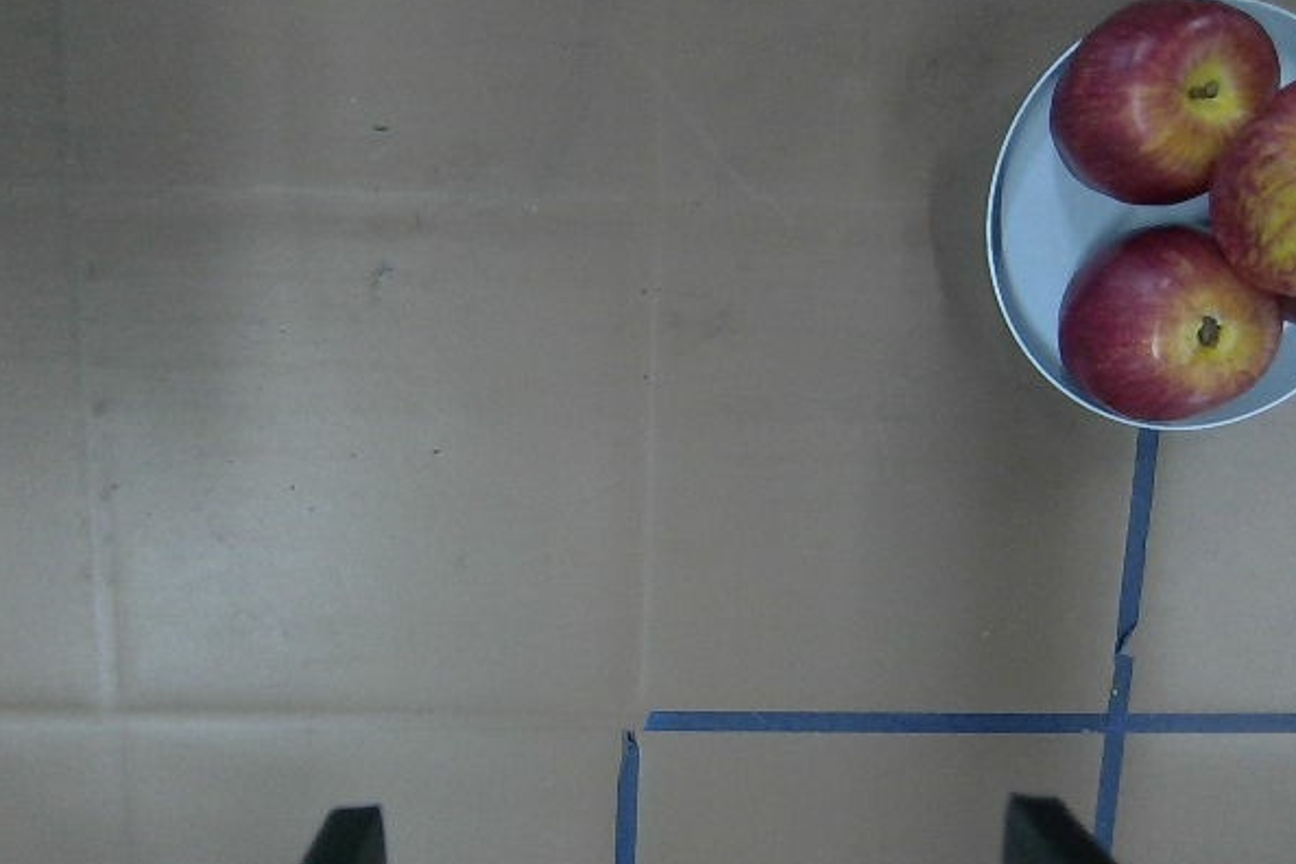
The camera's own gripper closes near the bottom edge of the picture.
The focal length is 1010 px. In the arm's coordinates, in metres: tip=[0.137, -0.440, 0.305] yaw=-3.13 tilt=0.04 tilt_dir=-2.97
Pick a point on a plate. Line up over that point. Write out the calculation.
Plate: pixel (1024, 267)
Spot straight below the gripper: (617, 524)
Error right in the picture ≈ 0.182 m
Error up in the picture ≈ 0.113 m
Picture right, in the arm's axes = (cos(yaw), sin(yaw)) = (cos(-3.13), sin(-3.13)) = (-1.000, -0.012)
Picture up, in the arm's axes = (-sin(yaw), cos(yaw)) = (0.012, -1.000)
Move = error right × picture right + error up × picture up = 0.182 × (-1.000, -0.012) + 0.113 × (0.012, -1.000) = (-0.181, -0.115) m
Goal = tip + move = (0.137, -0.440) + (-0.181, -0.115) = (-0.044, -0.555) m
Distance to move = √((-0.181)² + (-0.115)²) = 0.214 m
Lined up already (within 0.02 m)? 0.214 ≥ 0.02, so no
